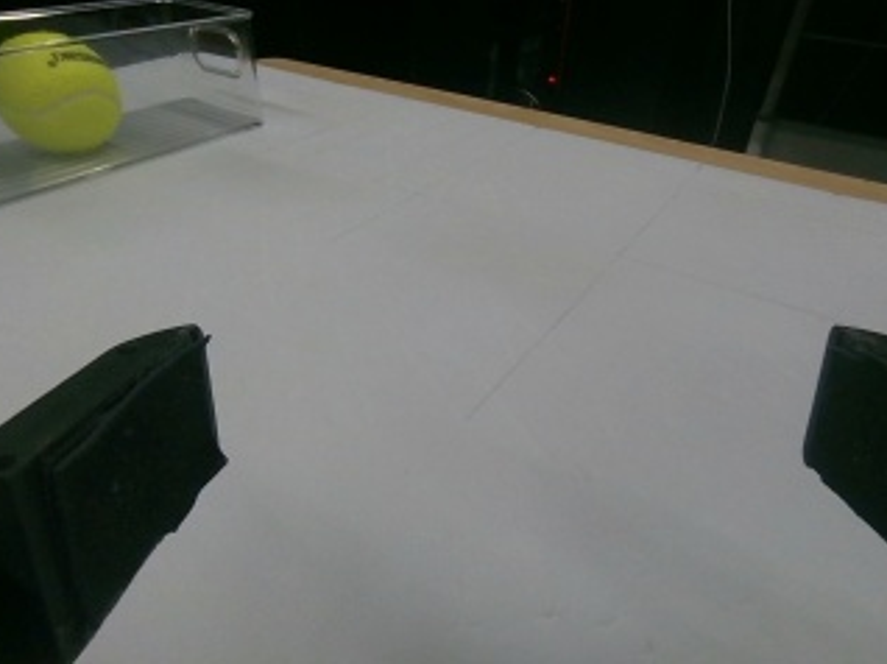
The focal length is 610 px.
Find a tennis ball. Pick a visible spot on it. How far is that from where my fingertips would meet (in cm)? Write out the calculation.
Where the fingertips would meet: pixel (507, 364), depth ≈ 11.2 cm
Tennis ball: pixel (51, 79), depth ≈ 30.8 cm
Ahead = object depth − fingertip depth = 30.8 − 11.2 = 19.6 cm
Right of the fingertips ≈ -21.7 cm
Down from the fingertips ≈ -13.4 cm
Straight-line distance = √(ahead² + right² + down²) = √(19.6² + (-21.7)² + (-13.4)²) = 32.2 cm
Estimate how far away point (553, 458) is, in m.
0.186
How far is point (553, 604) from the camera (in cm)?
14.8
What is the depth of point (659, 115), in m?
1.577
